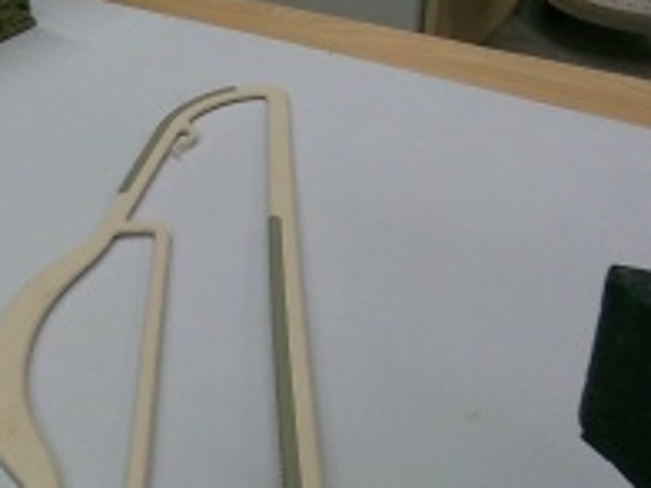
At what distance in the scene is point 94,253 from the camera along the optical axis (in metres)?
0.31

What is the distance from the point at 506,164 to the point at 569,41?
1.64 m

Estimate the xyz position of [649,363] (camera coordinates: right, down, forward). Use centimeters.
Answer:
(3.6, 1.4, 9.0)

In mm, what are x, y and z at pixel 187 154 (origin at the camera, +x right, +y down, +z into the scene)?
(-74, -48, 381)

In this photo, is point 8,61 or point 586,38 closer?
point 8,61

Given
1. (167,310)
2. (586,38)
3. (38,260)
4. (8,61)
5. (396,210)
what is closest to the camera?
(167,310)

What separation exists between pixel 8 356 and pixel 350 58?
11.59 inches

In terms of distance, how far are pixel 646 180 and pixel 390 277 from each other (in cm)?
13.8

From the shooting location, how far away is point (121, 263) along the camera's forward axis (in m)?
0.31

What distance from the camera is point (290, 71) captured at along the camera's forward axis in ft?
1.50

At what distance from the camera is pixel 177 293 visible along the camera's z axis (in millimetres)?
298

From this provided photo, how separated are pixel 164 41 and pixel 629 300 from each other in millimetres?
450

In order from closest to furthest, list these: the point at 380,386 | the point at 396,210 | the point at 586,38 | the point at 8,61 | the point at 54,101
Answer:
the point at 380,386, the point at 396,210, the point at 54,101, the point at 8,61, the point at 586,38

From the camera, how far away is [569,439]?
0.822ft

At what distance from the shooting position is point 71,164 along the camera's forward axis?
373mm

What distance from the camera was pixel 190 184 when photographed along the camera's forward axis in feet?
1.18

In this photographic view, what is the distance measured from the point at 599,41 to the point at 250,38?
5.190 feet

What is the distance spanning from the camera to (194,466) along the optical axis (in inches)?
9.21

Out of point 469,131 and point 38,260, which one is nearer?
point 38,260

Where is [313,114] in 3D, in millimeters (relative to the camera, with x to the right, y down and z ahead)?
(-8, -73, 412)

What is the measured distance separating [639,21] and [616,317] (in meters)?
1.86

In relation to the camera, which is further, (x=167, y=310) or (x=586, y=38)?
(x=586, y=38)

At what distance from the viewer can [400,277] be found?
0.31m
